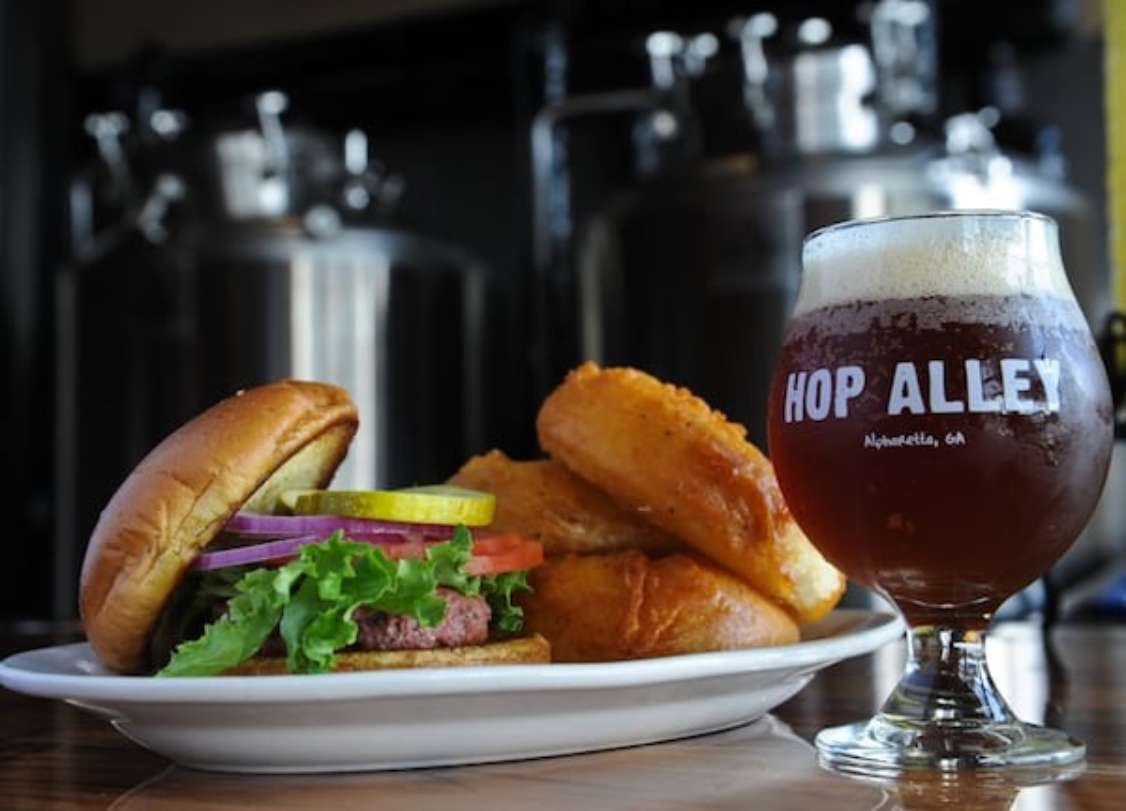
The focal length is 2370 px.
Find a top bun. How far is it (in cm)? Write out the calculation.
Pixel: (203, 502)
Edges: (83, 618), (331, 385)
Apparent span = √((331 − 83)² + (618 − 385)²) = 340 px
Actual span ≈ 10.5 cm
Distance from the camera = focal length × actual span / apparent span = 2370 × 10.5 / 340 = 73.2 cm
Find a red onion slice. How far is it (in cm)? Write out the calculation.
Pixel: (325, 526)
Edges: (228, 524), (453, 530)
Apparent span = √((453 − 228)² + (530 − 524)²) = 225 px
Actual span ≈ 7.0 cm
Distance from the camera = focal length × actual span / apparent span = 2370 × 7.0 / 225 = 73.7 cm
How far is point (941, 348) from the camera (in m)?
0.651
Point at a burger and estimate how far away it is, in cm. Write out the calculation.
Pixel: (293, 554)
Edges: (91, 535), (526, 581)
Apparent span = √((526 − 91)² + (581 − 535)²) = 437 px
Actual span ≈ 13.4 cm
Distance from the camera = focal length × actual span / apparent span = 2370 × 13.4 / 437 = 72.7 cm
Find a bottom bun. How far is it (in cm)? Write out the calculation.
Pixel: (415, 657)
Edges: (224, 673), (550, 650)
Apparent span = √((550 − 224)² + (673 − 650)²) = 327 px
Actual span ≈ 9.8 cm
Distance from the camera = focal length × actual span / apparent span = 2370 × 9.8 / 327 = 71.0 cm
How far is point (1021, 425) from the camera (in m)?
0.648
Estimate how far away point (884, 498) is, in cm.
65.6
